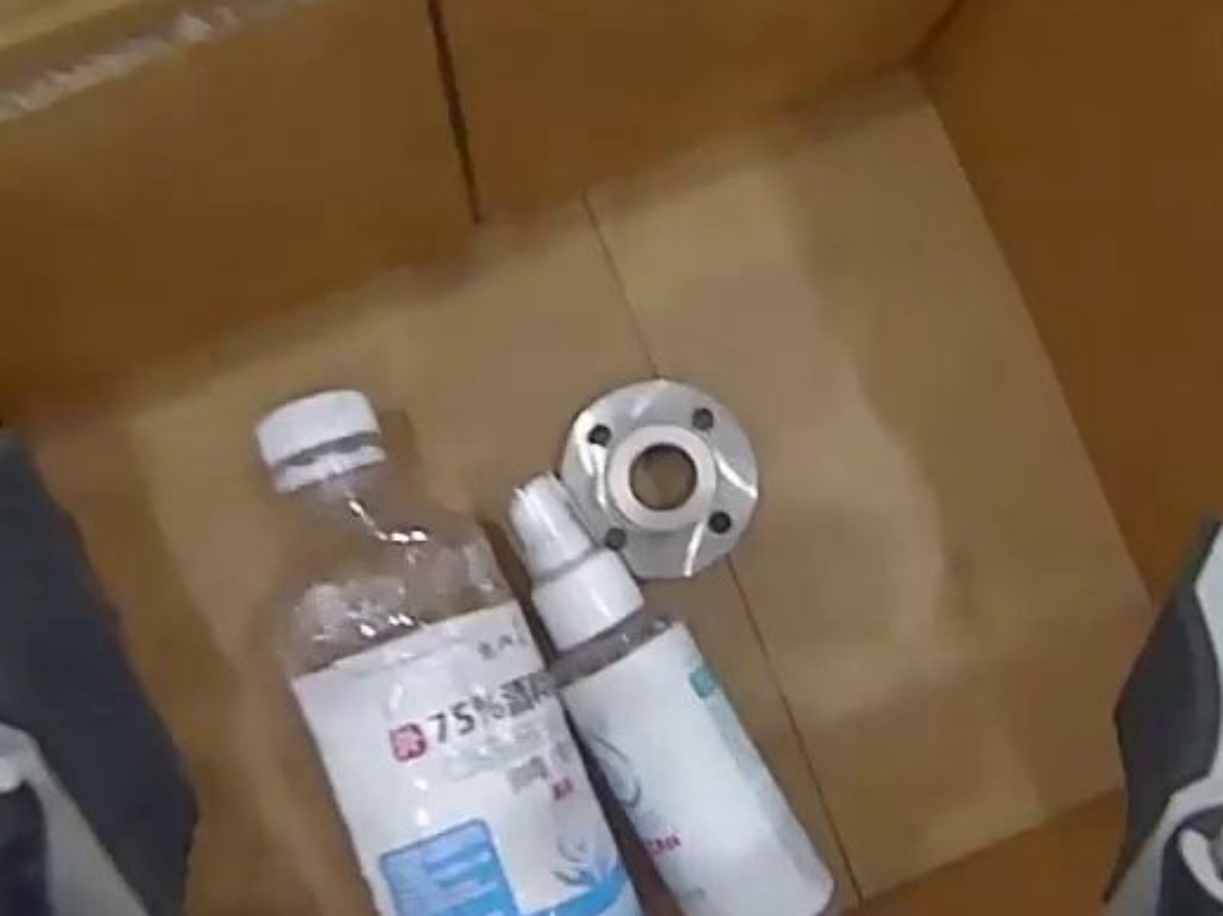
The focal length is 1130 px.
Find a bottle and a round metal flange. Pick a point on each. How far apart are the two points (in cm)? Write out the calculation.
Bottle: at (678, 763), depth: about 28.5 cm
Round metal flange: at (657, 468), depth: about 31.3 cm
Difference across the image: about 7.5 cm
Depth difference = 31.3 - 28.5 = 2.8 cm
Total distance = sqrt(difference across the image^2 + depth difference^2) = sqrt(7.5^2 + 2.8^2) = 8.0 cm
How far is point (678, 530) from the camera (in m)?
0.314
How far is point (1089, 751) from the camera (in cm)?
32.9
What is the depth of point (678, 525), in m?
0.301
